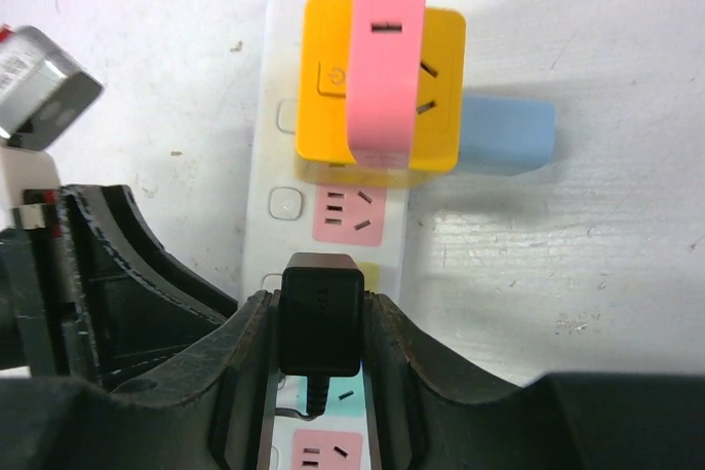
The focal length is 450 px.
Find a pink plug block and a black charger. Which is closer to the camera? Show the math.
Pink plug block: at (327, 451), depth ≈ 21.8 cm
Black charger: at (321, 279), depth ≈ 13.7 cm
Compare the depths: 13.7 < 21.8
Answer: black charger
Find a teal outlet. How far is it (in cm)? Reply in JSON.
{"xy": [346, 397], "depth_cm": 21.8}
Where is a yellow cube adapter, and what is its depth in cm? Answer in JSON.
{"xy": [327, 164], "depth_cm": 16.0}
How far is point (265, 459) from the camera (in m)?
0.125
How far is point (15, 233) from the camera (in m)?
0.167
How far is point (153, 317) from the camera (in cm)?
18.9
